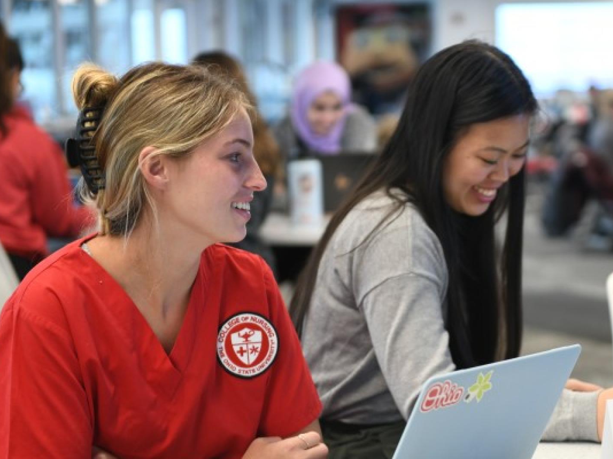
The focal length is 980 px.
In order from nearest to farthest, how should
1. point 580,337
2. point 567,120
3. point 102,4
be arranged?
point 580,337 < point 102,4 < point 567,120

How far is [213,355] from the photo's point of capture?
130 centimetres

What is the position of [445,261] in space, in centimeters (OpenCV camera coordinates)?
(23, 5, 159)

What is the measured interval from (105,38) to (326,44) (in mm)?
8049

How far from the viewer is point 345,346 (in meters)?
1.63

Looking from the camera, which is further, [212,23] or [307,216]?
[212,23]

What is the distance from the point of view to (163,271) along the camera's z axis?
1.30 metres

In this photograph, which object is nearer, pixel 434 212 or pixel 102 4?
pixel 434 212

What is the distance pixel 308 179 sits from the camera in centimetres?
337

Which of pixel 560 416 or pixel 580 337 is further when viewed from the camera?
pixel 580 337

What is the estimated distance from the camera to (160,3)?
24.1 feet

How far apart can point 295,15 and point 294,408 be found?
37.7 feet

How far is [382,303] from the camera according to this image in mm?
1493

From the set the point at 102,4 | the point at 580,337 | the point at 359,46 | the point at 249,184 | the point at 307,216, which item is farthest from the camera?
the point at 359,46

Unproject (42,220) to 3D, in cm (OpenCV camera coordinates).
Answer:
(-87, -3, 323)

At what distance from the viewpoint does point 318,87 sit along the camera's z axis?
4769 millimetres

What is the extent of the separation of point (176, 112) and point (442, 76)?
0.54m

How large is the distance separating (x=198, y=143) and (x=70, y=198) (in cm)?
40

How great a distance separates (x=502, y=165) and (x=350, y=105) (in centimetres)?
381

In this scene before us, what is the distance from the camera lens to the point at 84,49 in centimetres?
591

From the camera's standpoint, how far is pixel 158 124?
1257 mm

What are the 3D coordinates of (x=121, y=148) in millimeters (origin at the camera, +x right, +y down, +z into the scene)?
(-240, -105, 1267)

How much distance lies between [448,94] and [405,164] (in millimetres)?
143
